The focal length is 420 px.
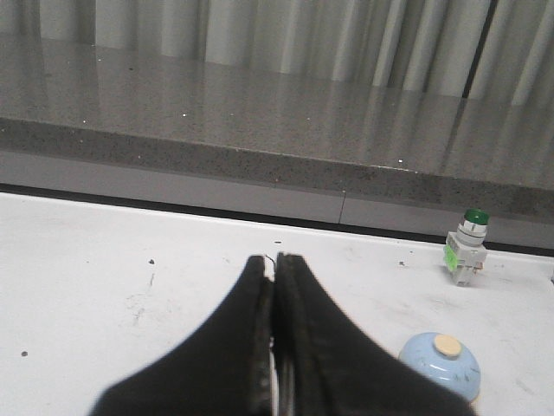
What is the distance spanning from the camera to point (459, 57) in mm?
1081

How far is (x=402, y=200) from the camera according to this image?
0.528 meters

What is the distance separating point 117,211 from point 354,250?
11.47 inches

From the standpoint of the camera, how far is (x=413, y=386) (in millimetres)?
63

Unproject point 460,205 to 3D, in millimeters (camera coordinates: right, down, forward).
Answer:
(227, 21, 528)

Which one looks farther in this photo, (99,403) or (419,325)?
(419,325)

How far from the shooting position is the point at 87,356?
31.5cm

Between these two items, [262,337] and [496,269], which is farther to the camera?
[496,269]

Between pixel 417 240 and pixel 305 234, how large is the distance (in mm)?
150

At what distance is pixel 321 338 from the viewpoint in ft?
0.253

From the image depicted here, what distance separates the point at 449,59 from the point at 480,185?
0.691 meters

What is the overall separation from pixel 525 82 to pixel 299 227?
0.884 metres

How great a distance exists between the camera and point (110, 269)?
412 millimetres

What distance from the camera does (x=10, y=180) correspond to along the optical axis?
1.727ft

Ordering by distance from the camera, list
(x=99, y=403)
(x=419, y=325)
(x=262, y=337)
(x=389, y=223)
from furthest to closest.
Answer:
(x=389, y=223), (x=419, y=325), (x=262, y=337), (x=99, y=403)

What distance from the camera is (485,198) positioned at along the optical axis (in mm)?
523

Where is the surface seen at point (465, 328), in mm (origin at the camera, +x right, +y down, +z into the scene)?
(178, 132, 405)

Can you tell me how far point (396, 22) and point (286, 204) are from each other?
722 millimetres

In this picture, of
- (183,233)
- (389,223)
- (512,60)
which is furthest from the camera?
(512,60)

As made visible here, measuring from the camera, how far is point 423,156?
57.2cm

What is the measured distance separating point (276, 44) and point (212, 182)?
670 millimetres

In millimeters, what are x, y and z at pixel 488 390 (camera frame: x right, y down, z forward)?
(167, 159, 338)

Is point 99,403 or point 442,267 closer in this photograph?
point 99,403
